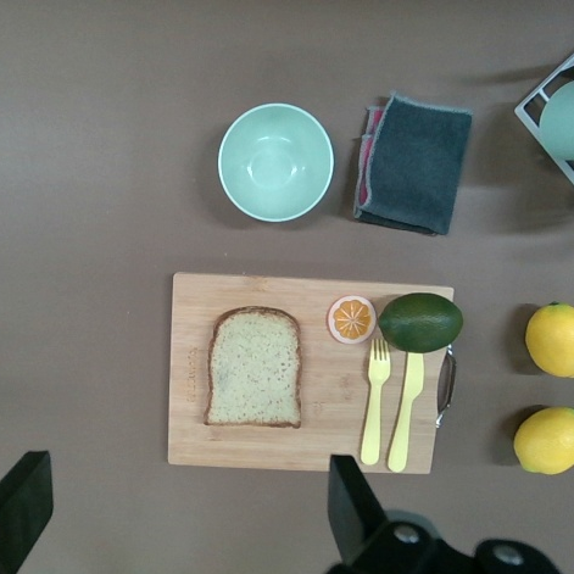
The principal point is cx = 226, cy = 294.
What would the camera-frame (x right, y down, z forward) coordinates of the orange slice be, in cm, if you shifted the origin to the gripper's fingertips?
15.7, -3.0, 38.4

